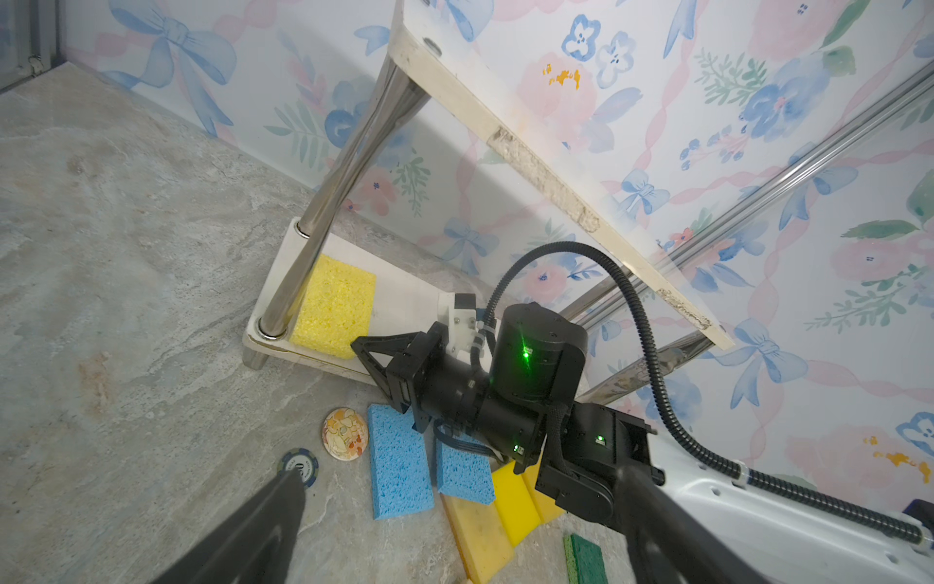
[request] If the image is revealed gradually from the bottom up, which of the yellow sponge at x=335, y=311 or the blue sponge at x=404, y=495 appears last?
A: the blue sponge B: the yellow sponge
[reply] B
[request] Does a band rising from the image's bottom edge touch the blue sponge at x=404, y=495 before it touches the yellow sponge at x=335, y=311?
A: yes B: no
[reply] A
